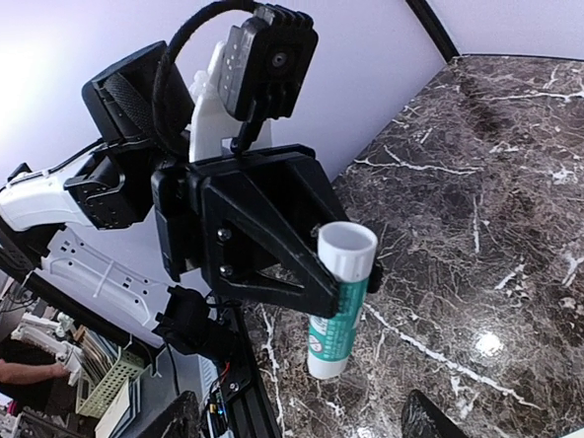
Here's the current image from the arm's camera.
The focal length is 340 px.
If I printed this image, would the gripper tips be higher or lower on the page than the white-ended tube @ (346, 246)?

Lower.

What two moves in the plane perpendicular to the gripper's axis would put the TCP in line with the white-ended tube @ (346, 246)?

Right by 0.018 meters, up by 0.028 meters.

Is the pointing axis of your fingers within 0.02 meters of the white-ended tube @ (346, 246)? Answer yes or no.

No.

